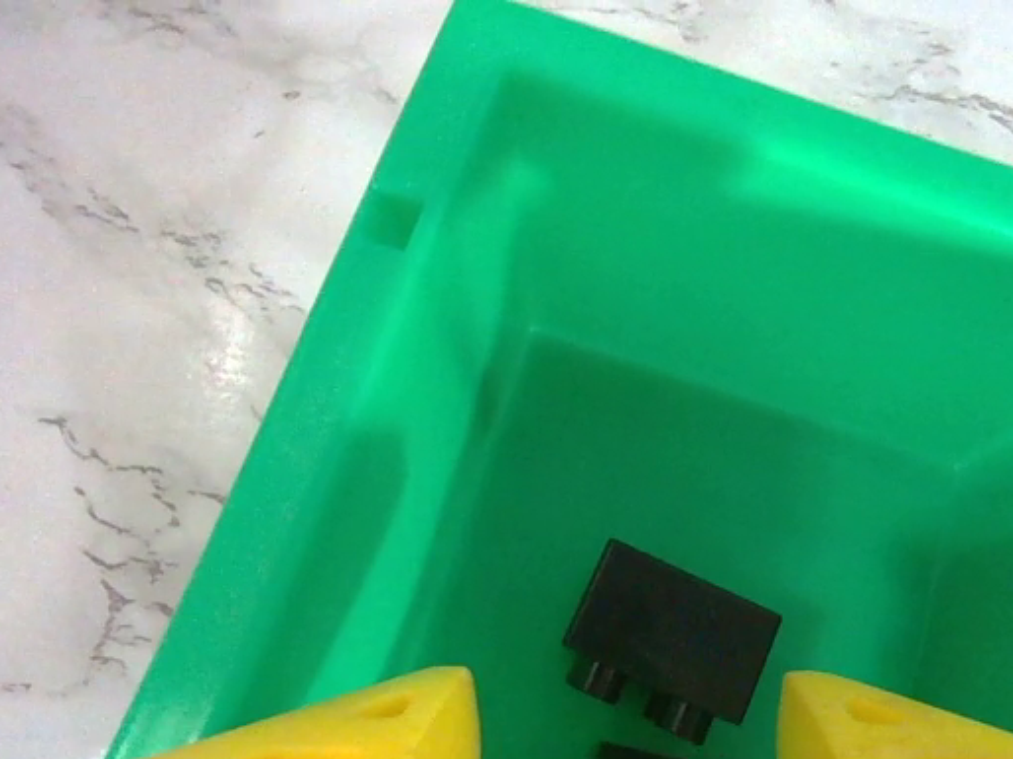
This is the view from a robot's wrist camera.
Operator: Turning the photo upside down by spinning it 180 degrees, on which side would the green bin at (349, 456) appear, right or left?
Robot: right
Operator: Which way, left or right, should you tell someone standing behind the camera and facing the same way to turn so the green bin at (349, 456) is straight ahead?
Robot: left
